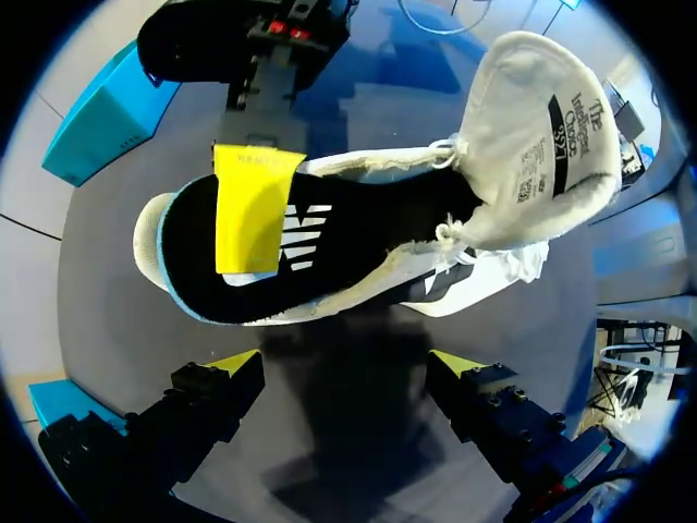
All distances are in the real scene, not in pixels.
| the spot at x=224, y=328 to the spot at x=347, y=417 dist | 0.129 m |
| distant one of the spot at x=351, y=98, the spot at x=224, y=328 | The spot at x=351, y=98 |
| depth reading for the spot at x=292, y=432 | 0.160 m |
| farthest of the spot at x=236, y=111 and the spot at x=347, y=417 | The spot at x=236, y=111 |
